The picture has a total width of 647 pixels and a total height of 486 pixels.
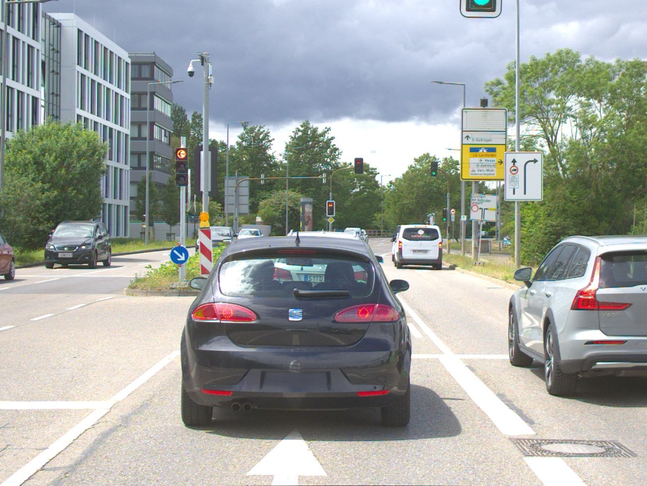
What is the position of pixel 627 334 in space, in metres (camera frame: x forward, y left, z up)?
(11.74, -2.58, -0.77)

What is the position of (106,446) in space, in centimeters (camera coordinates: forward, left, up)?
(985, 153, -143)

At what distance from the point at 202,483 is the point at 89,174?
2067 inches

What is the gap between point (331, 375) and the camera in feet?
31.6

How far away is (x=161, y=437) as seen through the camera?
33.1ft

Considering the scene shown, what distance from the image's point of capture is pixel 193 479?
27.7ft

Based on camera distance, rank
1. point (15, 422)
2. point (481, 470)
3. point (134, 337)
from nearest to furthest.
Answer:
point (481, 470), point (15, 422), point (134, 337)

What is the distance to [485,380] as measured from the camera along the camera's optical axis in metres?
14.3

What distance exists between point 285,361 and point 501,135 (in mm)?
58189

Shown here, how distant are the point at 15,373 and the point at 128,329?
6241 mm

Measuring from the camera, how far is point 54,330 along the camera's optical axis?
20.2 metres

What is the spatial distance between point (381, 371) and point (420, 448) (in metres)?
0.63

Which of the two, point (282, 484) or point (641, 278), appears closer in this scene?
point (282, 484)

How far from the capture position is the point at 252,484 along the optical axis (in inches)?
324

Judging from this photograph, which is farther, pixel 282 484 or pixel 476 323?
pixel 476 323

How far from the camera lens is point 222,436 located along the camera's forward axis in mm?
10111

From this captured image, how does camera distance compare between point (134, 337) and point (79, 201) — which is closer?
point (134, 337)

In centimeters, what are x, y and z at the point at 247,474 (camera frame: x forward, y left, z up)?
(867, 48, -144)

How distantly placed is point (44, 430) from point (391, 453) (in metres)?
2.76

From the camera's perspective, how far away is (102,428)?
34.4 ft

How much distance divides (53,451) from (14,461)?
1.66 feet

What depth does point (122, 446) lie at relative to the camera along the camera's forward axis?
9653 millimetres

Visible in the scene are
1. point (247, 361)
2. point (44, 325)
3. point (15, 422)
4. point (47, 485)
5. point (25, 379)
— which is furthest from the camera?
point (44, 325)
